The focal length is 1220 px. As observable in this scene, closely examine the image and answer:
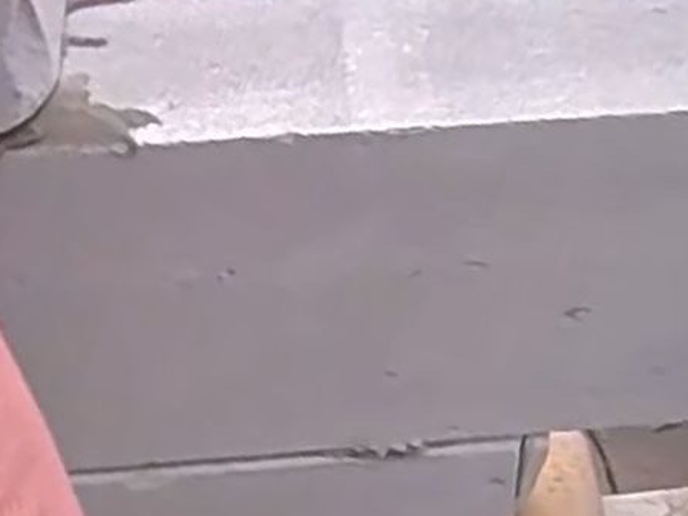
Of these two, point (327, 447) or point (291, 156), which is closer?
point (291, 156)

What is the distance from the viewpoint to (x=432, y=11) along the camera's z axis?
1.595ft

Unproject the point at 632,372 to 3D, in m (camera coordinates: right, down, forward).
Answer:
(0.131, 0.052, 0.550)

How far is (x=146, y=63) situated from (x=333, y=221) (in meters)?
0.09

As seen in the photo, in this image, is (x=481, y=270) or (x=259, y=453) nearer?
(x=481, y=270)

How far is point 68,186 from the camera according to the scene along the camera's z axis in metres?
0.45

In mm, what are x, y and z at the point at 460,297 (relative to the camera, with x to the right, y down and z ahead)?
(48, 17, 505)

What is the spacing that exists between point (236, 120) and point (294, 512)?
0.790 feet

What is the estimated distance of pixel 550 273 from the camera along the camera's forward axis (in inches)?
19.78

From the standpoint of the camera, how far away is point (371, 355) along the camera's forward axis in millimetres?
531

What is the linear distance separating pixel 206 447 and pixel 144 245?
13.3cm

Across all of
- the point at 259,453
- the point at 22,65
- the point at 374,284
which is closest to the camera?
the point at 22,65

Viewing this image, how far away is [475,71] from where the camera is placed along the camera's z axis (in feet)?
1.50

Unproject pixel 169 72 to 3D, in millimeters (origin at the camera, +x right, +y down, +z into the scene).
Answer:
(-66, -70, 470)

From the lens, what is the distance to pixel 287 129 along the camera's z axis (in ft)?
1.46

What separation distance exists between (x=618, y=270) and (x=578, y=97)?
9.0 cm

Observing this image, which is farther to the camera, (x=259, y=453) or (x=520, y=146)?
(x=259, y=453)

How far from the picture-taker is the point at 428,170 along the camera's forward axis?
0.46m

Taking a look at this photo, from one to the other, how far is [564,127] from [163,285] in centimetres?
17.0

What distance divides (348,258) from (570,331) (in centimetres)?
11.2

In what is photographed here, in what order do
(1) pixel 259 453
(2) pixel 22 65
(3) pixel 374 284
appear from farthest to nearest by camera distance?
(1) pixel 259 453 → (3) pixel 374 284 → (2) pixel 22 65

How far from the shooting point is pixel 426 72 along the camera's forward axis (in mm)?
459

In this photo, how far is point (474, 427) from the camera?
0.57 metres
